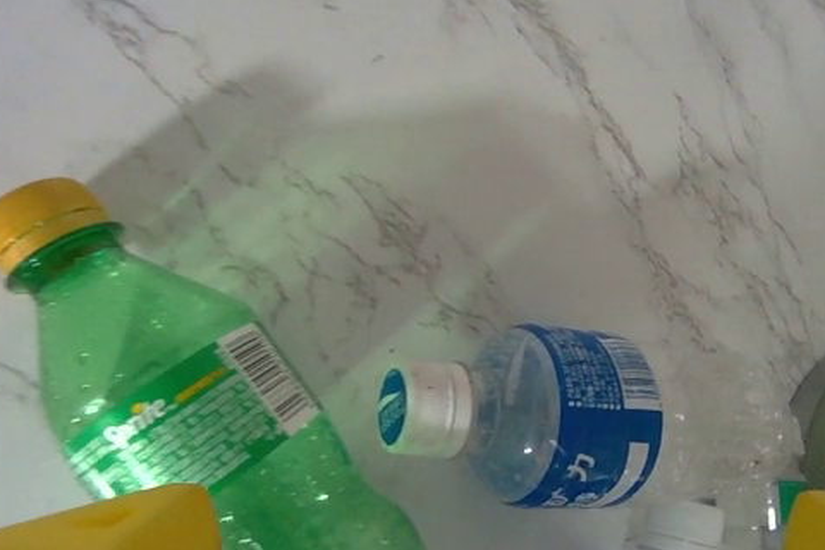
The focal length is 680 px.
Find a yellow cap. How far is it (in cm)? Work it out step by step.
Position in the image: (40, 212)
Opposite edges: (22, 185), (51, 242)
Size in pixels = sqrt((51 - 22)^2 + (242 - 185)^2) = 64 px
Real size: about 1.7 cm
Depth = focal length * real size / size in pixels = 680 * 1.7 / 64 = 18.1 cm
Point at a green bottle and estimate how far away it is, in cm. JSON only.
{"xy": [165, 384], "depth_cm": 16.0}
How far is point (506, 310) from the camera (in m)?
0.278
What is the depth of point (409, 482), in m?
0.249
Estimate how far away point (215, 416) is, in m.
0.164
